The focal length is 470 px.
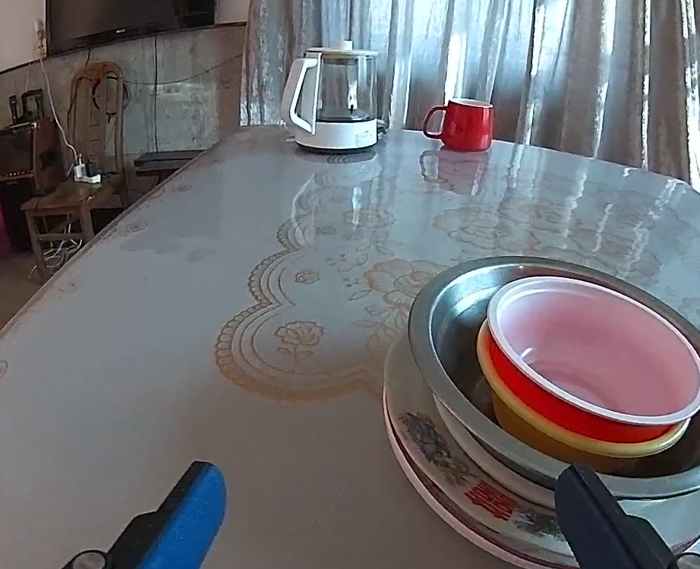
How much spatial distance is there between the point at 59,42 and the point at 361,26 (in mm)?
1466

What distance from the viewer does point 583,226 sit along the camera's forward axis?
1.696 ft

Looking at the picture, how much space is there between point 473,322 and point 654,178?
2.663 ft

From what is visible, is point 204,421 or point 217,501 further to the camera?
point 204,421

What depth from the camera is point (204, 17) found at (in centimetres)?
170.7

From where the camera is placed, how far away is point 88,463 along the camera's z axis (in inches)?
8.23

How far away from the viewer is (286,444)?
230mm

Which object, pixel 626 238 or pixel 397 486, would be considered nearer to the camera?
pixel 397 486

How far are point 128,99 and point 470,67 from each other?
1.52 meters

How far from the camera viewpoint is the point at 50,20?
1.67 meters

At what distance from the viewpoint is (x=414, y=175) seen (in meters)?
0.62

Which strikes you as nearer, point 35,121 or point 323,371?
point 323,371

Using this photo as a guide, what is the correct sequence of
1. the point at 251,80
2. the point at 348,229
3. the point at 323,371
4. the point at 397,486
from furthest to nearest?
the point at 251,80, the point at 348,229, the point at 323,371, the point at 397,486

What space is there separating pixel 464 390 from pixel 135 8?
7.256 ft

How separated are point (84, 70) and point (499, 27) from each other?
1832mm

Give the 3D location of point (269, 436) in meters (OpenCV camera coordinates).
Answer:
(-0.043, 0.079, 0.234)

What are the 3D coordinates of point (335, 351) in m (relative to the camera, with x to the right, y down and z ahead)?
(-0.009, 0.043, 0.297)

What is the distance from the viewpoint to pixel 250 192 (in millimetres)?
548

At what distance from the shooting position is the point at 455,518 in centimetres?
15.9

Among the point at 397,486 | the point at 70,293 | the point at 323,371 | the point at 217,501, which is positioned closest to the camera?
the point at 217,501

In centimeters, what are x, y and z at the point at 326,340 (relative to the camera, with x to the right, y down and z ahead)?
(-1.6, 3.7, 30.6)

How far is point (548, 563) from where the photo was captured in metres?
0.14

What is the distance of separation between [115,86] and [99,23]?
0.34m
